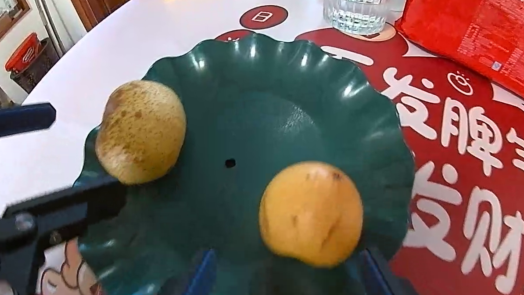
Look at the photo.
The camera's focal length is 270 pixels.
Query: Could a parallel gripper set to 11cm close around the round yellow-orange fruit at (x=309, y=204)?
Result: yes
Query: How far is the round yellow-orange fruit at (x=309, y=204) from me, looking through this camera? A rough figure will do.
Result: approx. 12cm
